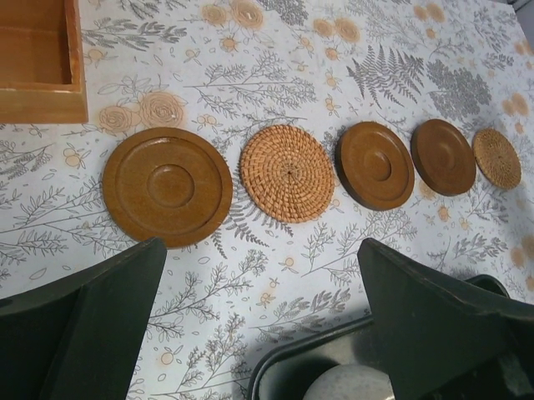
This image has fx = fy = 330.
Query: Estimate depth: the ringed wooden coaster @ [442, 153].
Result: 17.3 inches
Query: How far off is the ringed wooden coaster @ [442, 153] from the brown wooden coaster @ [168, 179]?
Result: 14.3 inches
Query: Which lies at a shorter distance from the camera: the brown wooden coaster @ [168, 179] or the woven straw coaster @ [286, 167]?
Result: the brown wooden coaster
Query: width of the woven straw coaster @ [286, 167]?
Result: 4.1 inches
